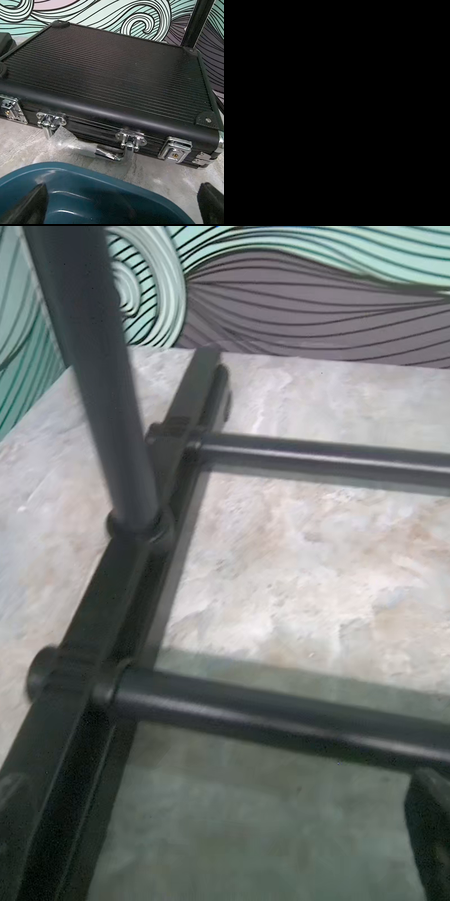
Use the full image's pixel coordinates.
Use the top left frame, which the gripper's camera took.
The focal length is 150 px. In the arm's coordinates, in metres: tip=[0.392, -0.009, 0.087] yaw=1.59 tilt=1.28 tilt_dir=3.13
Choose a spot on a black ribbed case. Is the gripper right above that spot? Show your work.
Black ribbed case: pixel (100, 82)
Spot straight below the gripper: (110, 220)
Gap right in the picture: about -0.025 m
Gap up in the picture: about 0.131 m
Picture right, in the arm's axes = (cos(yaw), sin(yaw)) = (cos(1.59), sin(1.59)) = (-0.019, 1.000)
Picture up, in the arm's axes = (-sin(yaw), cos(yaw)) = (-1.000, -0.019)
Move = gap right * picture right + gap up * picture up = -0.025 * (-0.019, 1.000) + 0.131 * (-1.000, -0.019) = (-0.131, -0.027) m
Goal = tip + move = (0.392, -0.009) + (-0.131, -0.027) = (0.261, -0.036) m
Length of the move = sqrt((-0.131)^2 + (-0.027)^2) = 0.134 m
Lined up (within 0.02 m)? 0.134 >= 0.02, so no
